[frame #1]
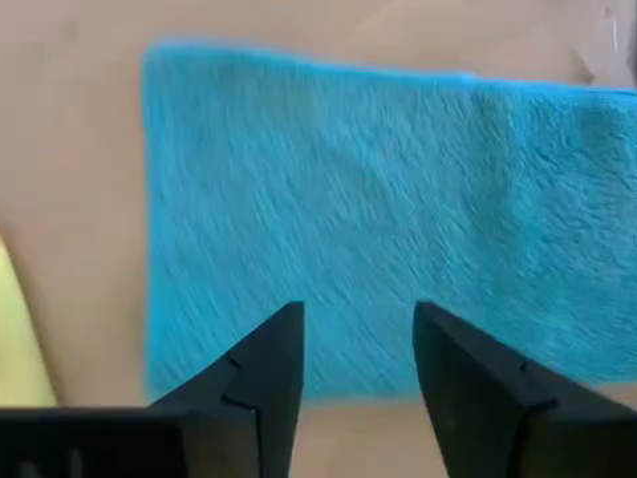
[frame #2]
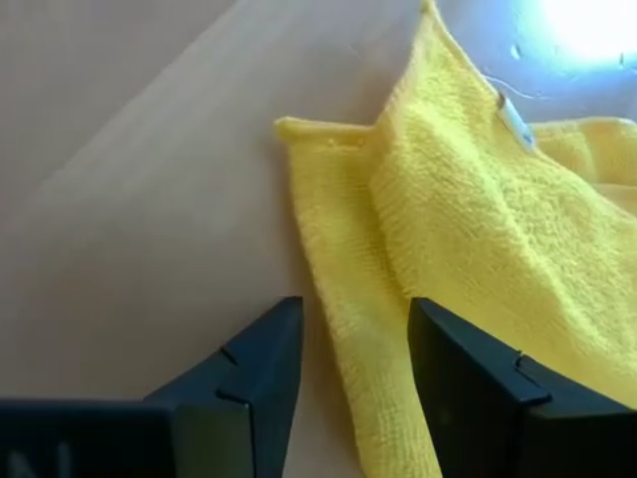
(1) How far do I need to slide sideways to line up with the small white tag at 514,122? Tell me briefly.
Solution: About 5.5 centimeters to the right.
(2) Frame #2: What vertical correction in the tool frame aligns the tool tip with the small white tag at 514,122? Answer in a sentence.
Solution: Moving 4.4 centimeters up aligns it.
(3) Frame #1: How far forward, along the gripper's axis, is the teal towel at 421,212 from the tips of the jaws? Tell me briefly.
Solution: Approximately 9.6 centimeters.
